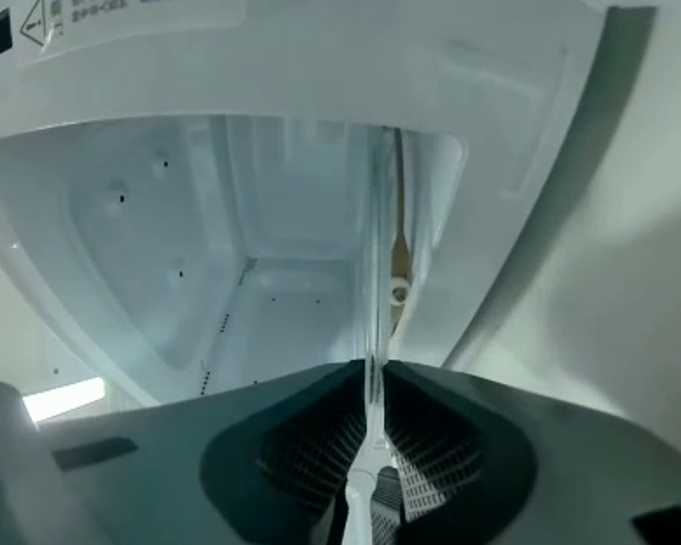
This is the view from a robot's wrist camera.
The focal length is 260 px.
The z-distance from the camera to pixel (x=282, y=390) is 85 mm.
Going straight from pixel (x=325, y=172) to pixel (x=318, y=252) covers 132 mm.
The range from the camera to pixel (x=318, y=252) is 412 mm.
The depth of pixel (x=585, y=226) is 63 mm.
